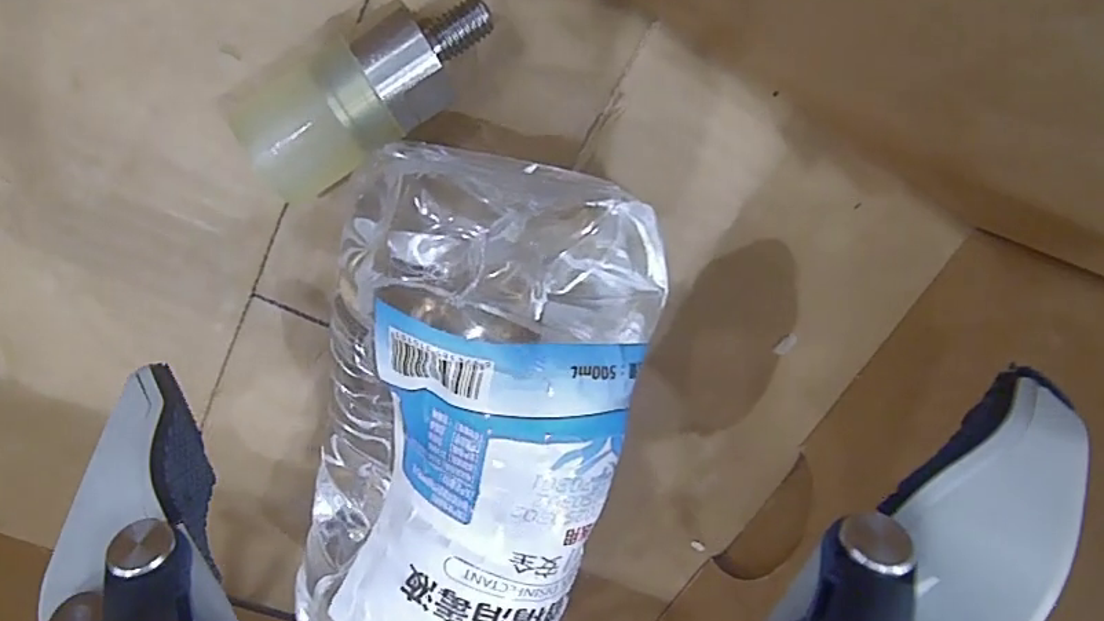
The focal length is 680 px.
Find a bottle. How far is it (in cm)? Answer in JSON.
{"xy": [497, 306], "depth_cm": 12.8}
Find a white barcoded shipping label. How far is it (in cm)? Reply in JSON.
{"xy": [504, 438], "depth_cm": 13.0}
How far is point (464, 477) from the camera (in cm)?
13.5
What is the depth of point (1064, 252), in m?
0.150
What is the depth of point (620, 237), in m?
0.132
